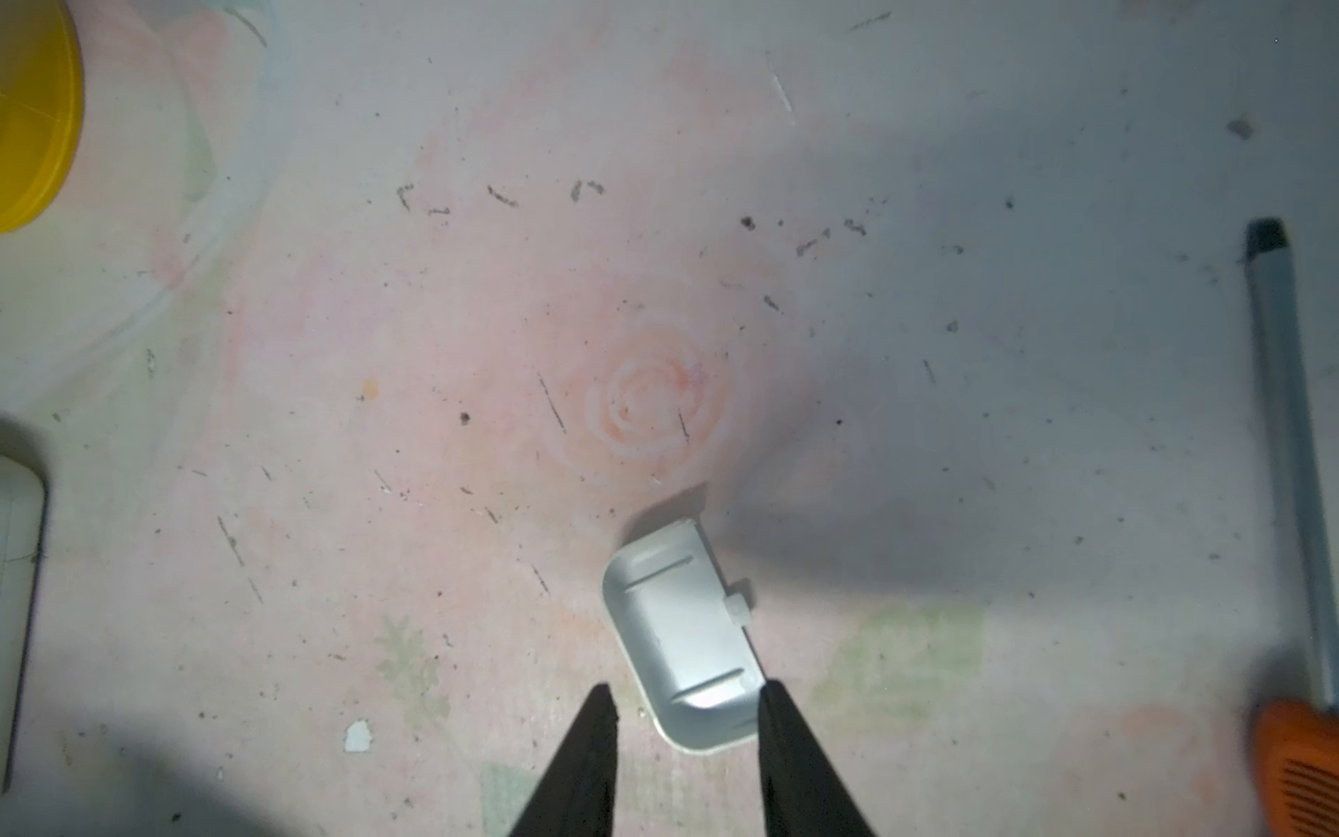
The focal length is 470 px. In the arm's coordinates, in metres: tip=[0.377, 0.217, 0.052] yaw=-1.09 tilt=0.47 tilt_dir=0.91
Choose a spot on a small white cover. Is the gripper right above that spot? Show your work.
Small white cover: at (681, 637)
Spot straight below the gripper: (703, 628)
Gap right in the image ≈ -0.006 m
Gap up in the image ≈ -0.003 m
Image right, in the arm's axes = (cos(yaw), sin(yaw)) = (cos(-1.09), sin(-1.09)) = (0.462, -0.887)
Image up, in the arm's axes = (-sin(yaw), cos(yaw)) = (0.887, 0.462)
Move = gap right · image right + gap up · image up = -0.006 · (0.462, -0.887) + (-0.003) · (0.887, 0.462) = (-0.005, 0.004) m
Target = tip + move = (0.377, 0.217) + (-0.005, 0.004) = (0.372, 0.221) m
Distance to move = √((-0.005)² + 0.004²) = 0.006 m
Lined up (within 0.02 m)? 0.006 < 0.02, so yes
